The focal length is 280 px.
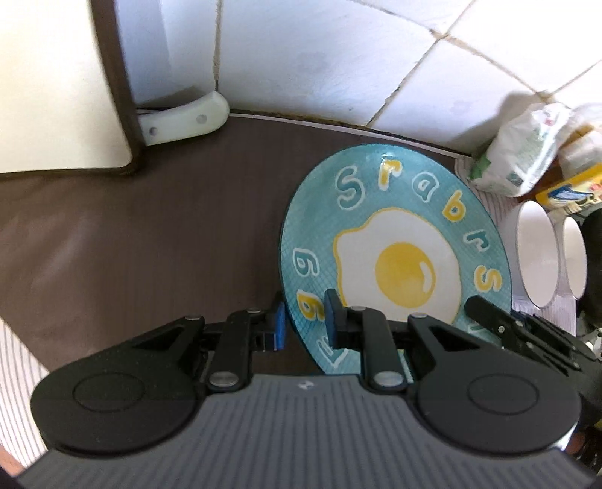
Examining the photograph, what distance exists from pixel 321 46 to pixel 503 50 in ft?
0.469

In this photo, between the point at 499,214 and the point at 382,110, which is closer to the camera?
the point at 382,110

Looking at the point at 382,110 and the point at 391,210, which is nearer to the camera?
the point at 391,210

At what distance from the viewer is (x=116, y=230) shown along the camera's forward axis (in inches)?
7.17

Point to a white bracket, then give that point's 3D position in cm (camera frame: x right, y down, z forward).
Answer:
(184, 117), at (-8.9, -8.8, 18.7)

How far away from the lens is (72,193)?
17.7cm

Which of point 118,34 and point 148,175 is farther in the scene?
point 148,175

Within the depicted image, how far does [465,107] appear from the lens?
216mm

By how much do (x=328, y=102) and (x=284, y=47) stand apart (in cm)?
7.3

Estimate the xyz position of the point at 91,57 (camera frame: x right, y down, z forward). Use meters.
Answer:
(-0.111, -0.092, 0.094)

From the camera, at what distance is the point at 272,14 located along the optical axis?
0.138 meters

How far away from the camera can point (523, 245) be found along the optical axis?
9.71 inches

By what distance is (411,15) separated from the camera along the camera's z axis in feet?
0.427

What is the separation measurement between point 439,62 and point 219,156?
0.192 meters

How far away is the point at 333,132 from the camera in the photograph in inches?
9.73

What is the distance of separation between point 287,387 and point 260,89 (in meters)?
0.220

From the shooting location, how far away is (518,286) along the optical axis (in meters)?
0.198

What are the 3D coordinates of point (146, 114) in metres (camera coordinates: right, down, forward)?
(-0.124, -0.093, 0.184)
